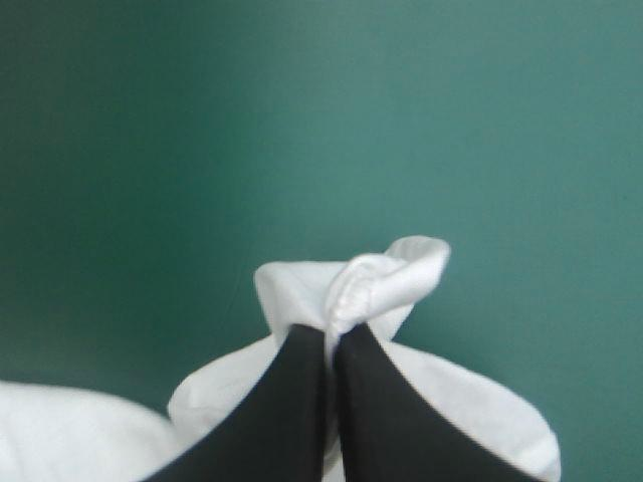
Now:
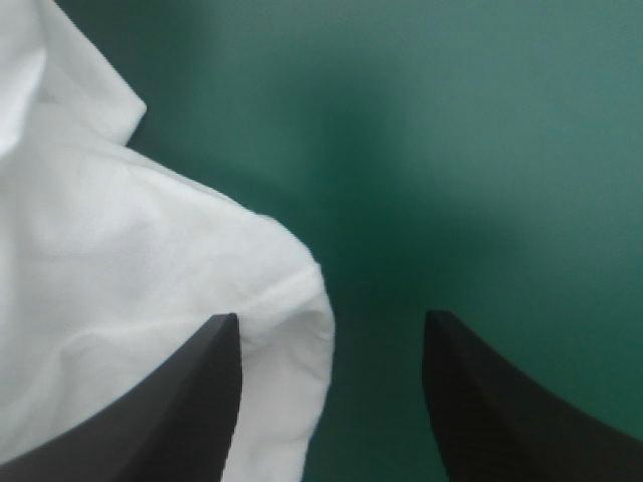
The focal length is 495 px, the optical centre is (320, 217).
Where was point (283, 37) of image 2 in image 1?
[512, 260]
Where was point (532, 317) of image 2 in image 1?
out of view
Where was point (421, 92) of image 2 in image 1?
[603, 305]
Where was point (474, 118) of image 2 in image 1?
[640, 326]
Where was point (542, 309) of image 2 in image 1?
out of view
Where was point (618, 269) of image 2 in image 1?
out of view
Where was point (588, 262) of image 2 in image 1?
out of view
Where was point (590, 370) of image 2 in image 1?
out of view
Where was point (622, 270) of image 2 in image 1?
out of view
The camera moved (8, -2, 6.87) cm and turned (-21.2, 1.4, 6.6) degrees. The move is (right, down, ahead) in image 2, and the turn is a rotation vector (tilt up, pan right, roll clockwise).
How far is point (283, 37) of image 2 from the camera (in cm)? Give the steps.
Same point in image 1: (512, 260)
Lens distortion: small
Corrected for the turn = (512, 260) rotated by (21.2, -1.4, -6.6) degrees = (499, 51)
Disparity in x = 499 - 283 = 216 px
Pixels from centre = 499 - 320 = 179 px
Depth = (focal length · move right - pixels from centre · move ahead) / disparity = (495 · 8 - 179 · 6.87) / 216 = (3960 - 1229.73) / 216 = 2730.27 / 216 = 12.6 cm
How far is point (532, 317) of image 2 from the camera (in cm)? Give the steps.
Same point in image 1: out of view, so can't triangulate
Depth ≈ 14.1 cm
